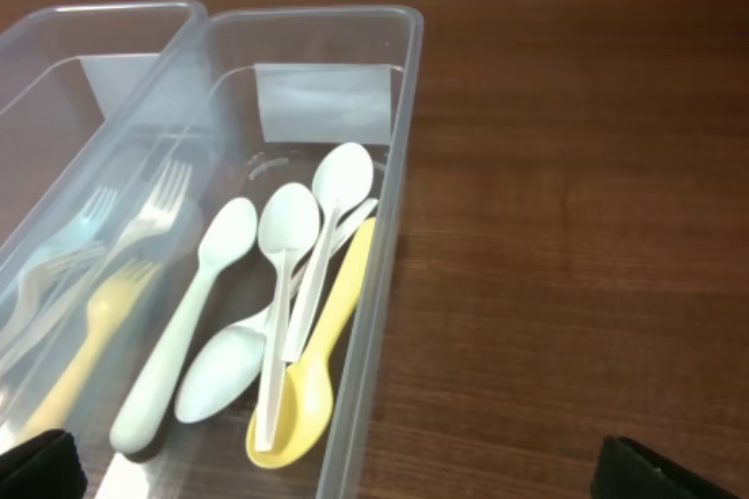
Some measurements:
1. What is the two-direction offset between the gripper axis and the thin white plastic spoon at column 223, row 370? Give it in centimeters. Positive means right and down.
-5.4, 7.6
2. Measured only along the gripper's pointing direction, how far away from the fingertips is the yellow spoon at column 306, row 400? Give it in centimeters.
11.2
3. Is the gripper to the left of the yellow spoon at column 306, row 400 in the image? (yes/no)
no
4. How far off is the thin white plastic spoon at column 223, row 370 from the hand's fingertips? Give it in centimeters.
16.2
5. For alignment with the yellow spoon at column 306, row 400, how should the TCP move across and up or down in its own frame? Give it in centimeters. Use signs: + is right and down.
-1.4, 7.7
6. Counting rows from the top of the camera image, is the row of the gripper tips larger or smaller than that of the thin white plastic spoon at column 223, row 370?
larger
